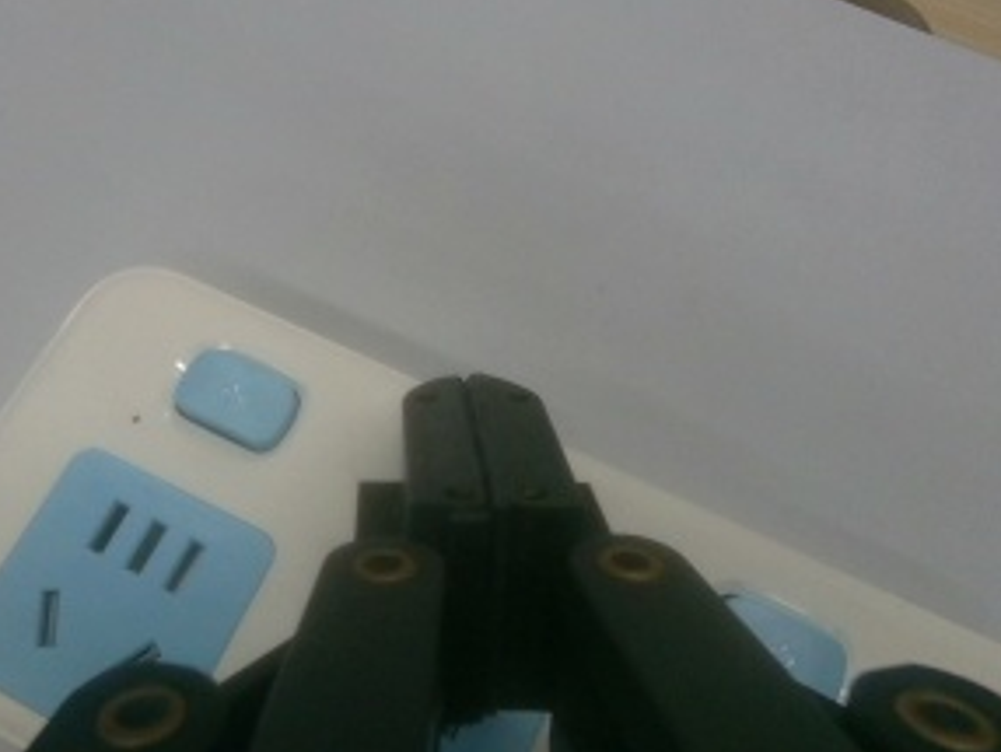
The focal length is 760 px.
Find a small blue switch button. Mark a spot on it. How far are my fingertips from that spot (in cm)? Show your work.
Where the fingertips would meet: at (457, 435), depth ~ 11.2 cm
Small blue switch button: at (236, 396), depth ~ 11.5 cm
Forward = object depth - fingertip depth = 11.5 - 11.2 = 0.3 cm
Right of the fingertips ~ -3.3 cm
Down from the fingertips ~ -0.6 cm
Straight-line distance = sqrt(forward**2 + right**2 + down**2) = sqrt(0.3**2 + (-3.3)**2 + (-0.6)**2) = 3.4 cm
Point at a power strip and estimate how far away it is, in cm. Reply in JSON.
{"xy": [145, 512], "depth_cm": 11.0}
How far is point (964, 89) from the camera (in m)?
0.179
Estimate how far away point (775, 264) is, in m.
0.161
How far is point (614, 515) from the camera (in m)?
0.111
